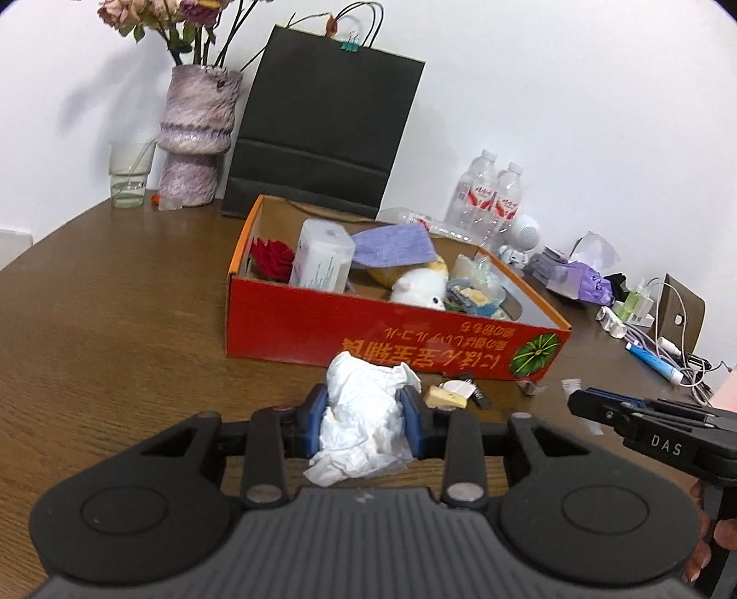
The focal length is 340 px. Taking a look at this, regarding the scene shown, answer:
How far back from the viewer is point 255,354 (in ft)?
0.84

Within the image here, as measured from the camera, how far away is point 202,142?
456 mm

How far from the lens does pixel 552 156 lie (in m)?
0.66

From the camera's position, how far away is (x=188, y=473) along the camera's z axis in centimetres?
6.1

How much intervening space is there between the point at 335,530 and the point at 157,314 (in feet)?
0.94

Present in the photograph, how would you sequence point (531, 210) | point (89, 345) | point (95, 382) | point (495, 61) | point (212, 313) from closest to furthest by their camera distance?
point (95, 382) < point (89, 345) < point (212, 313) < point (495, 61) < point (531, 210)

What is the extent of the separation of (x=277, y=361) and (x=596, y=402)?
0.796 feet

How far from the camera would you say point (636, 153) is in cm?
66.1

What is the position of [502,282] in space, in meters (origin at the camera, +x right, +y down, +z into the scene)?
(0.188, -0.036, 0.447)

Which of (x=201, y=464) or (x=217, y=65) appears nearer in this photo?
(x=201, y=464)

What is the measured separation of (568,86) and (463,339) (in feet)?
2.36

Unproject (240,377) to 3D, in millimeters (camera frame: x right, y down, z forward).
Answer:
(-93, 51, 241)

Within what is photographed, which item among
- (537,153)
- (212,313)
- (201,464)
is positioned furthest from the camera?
(537,153)

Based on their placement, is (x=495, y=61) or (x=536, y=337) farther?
(x=495, y=61)

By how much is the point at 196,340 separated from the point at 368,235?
24.7 centimetres

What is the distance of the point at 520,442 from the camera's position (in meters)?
0.08

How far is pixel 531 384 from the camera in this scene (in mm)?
324

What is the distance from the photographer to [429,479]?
0.666 ft

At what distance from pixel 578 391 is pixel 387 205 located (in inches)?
21.97

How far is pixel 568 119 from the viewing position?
2.002 feet

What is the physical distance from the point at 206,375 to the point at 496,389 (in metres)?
0.27

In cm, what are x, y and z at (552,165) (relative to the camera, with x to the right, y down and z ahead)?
(43.5, -33.5, 67.0)

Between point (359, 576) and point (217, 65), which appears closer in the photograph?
point (359, 576)
